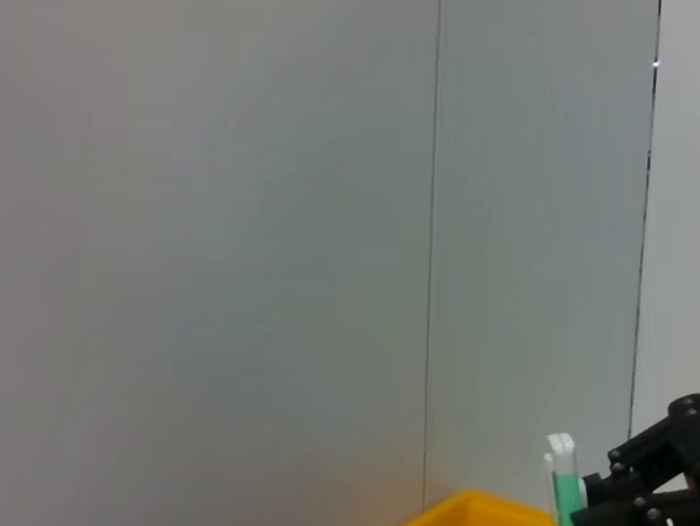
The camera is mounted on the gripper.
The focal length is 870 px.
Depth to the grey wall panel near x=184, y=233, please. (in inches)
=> Approximately 14.9 inches.
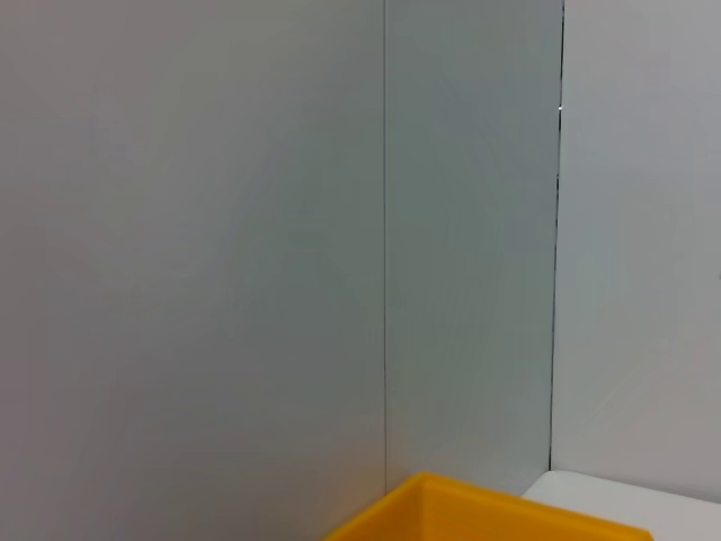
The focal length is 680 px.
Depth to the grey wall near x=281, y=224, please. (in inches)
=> Approximately 16.2 inches.
